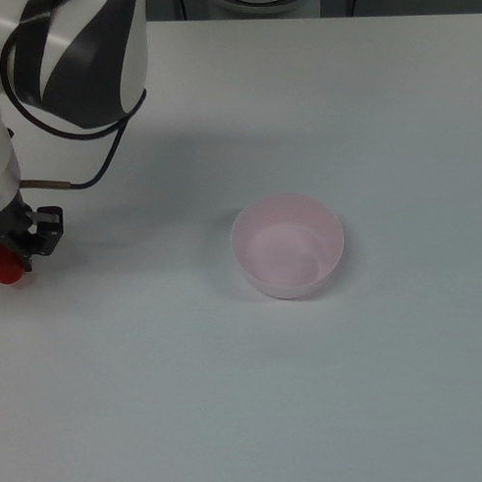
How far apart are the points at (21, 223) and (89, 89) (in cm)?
21.0
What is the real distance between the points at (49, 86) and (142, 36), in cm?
8.2
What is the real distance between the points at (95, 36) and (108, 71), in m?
0.026
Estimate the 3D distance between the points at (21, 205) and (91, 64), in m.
0.200
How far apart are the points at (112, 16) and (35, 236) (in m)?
0.298
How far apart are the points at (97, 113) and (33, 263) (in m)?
0.283
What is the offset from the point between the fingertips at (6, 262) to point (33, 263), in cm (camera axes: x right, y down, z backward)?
3.2, 0.2, 0.9
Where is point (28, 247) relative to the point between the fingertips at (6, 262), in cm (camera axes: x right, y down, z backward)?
3.9, -1.1, 4.5
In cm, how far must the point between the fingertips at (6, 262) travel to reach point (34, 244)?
6.4
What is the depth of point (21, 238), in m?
0.865
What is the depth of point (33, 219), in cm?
83.5
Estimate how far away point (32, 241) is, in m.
0.884
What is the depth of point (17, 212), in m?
0.794
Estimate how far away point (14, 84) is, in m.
0.675
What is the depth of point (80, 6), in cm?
65.7
